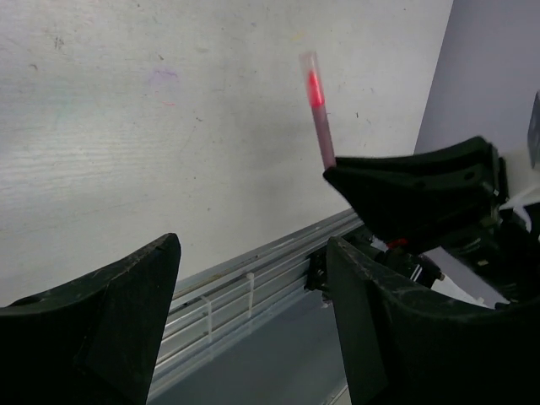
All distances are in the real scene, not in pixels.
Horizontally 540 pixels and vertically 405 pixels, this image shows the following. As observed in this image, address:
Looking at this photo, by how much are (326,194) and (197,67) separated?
0.914ft

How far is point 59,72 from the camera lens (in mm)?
195

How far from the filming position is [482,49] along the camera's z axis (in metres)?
0.603

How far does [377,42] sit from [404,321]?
18.45 inches

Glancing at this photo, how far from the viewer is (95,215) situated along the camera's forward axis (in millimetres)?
241

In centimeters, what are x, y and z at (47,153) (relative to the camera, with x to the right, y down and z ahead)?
(-13.5, -3.2, 20.5)

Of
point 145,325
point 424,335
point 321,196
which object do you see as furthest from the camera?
point 321,196

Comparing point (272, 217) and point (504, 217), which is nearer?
point (504, 217)

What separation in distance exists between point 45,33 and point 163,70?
7.5cm

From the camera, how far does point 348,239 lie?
22.67 inches

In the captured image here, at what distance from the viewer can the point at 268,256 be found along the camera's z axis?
1.415ft

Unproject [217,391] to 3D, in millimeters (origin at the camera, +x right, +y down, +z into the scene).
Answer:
(-63, 253, 446)

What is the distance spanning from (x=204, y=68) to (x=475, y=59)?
1.927ft

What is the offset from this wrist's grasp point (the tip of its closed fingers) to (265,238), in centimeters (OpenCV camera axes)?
(0.7, 2.3, 25.6)

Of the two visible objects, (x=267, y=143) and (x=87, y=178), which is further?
(x=267, y=143)

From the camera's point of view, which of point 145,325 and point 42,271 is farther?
point 42,271

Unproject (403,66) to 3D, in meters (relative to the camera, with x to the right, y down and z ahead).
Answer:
(0.223, -0.222, 0.524)

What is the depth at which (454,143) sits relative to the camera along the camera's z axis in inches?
26.49

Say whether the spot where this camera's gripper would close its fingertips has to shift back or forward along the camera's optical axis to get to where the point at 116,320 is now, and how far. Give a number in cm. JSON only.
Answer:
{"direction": "back", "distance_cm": 6.1}

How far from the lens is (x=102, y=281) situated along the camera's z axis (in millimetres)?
91

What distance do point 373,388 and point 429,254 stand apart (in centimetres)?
74.7

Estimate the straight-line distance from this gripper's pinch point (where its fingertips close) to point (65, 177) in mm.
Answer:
147

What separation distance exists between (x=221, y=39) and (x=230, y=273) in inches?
9.66

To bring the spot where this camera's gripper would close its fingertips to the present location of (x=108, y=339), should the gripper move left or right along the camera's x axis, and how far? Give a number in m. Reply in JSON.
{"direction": "left", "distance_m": 0.035}

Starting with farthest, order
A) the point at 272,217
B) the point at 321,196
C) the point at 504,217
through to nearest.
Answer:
the point at 321,196 → the point at 272,217 → the point at 504,217

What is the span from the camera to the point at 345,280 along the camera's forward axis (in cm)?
11.3

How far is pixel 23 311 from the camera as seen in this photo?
0.063m
